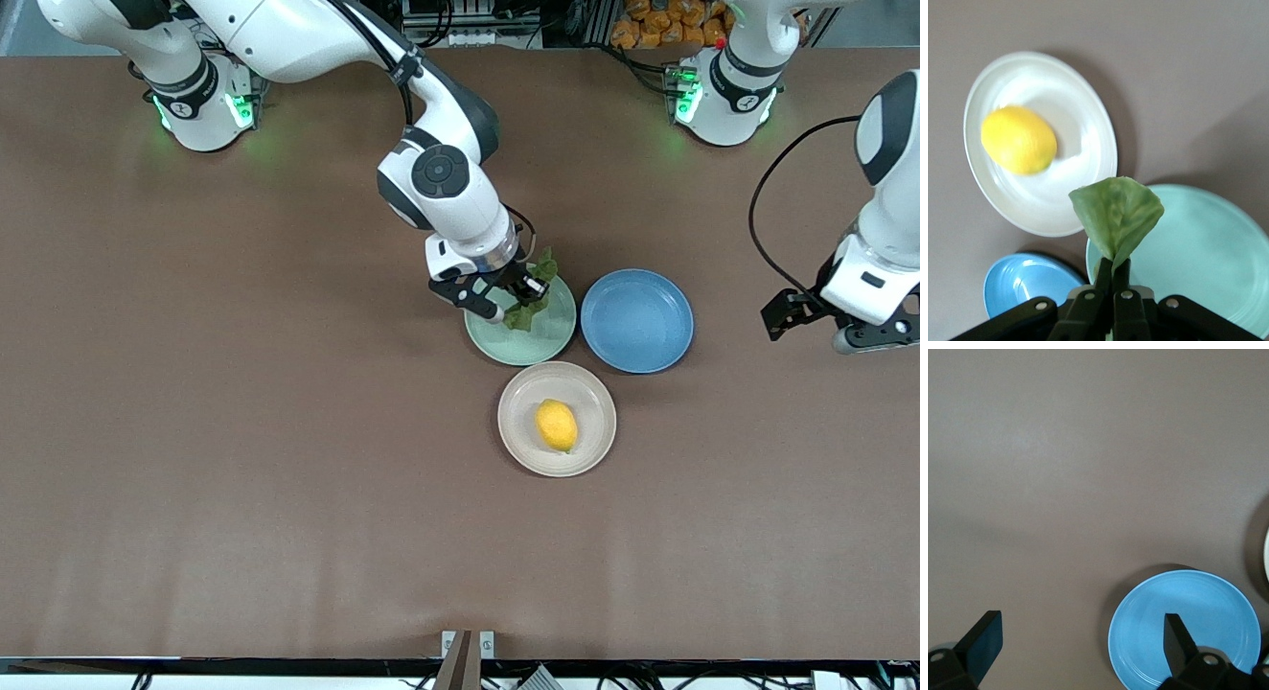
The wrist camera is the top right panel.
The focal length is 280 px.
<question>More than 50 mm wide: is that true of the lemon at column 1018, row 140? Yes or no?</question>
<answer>yes</answer>
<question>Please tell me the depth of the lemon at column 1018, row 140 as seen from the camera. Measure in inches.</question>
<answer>About 10.1 in from the camera.</answer>
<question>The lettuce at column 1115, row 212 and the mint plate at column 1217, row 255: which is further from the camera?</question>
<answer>The mint plate is more distant.</answer>
